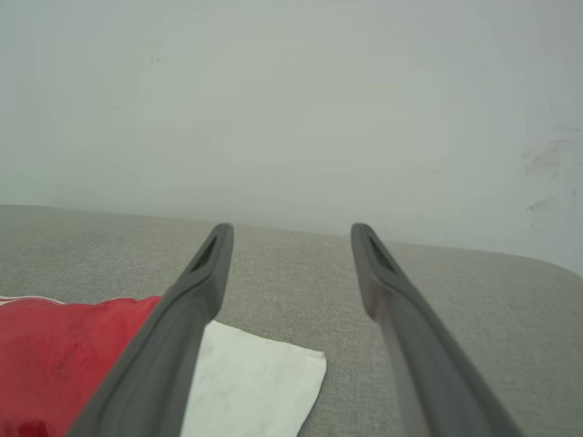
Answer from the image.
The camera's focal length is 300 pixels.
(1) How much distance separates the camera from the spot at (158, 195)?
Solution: 69.7 centimetres
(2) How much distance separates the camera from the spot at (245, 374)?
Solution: 23.3 centimetres
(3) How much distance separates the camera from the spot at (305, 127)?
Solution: 57.6 centimetres
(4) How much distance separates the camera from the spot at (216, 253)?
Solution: 9.4 centimetres
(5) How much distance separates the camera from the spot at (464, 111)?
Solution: 52.1 centimetres
